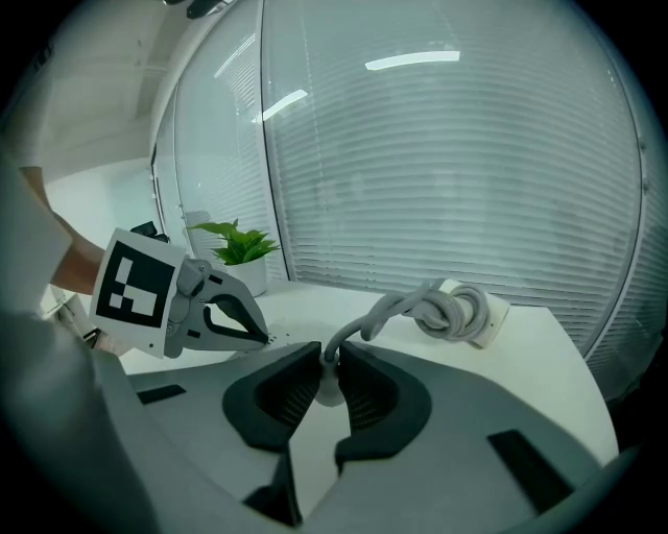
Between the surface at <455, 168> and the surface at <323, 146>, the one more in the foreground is the surface at <455, 168>.
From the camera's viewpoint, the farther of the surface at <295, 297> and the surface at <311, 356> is the surface at <295, 297>.
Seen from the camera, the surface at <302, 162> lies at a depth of thirty-eight centimetres.
